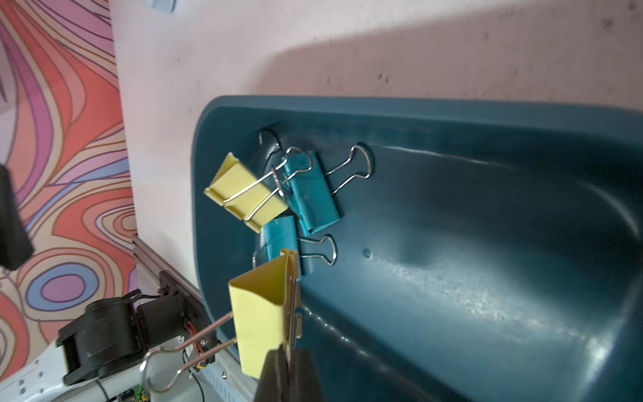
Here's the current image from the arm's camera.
Q: What's the depth to the point at [67, 148]? (Unit: centimeters)
A: about 49.1 centimeters
Q: Could you work out the distance between the point at [557, 324] and the point at [67, 148]? (Unit: centimeters)
A: about 72.6 centimeters
Q: Is the point at [21, 233] or the point at [581, 352] the nearer one?
A: the point at [581, 352]
Q: camera distance: the point at [557, 324] less than the point at [347, 220]? Answer yes or no.
A: yes
Q: What's the z-distance of the point at [325, 147] from the camera? (Unit: centimeters)
A: about 18.9 centimeters
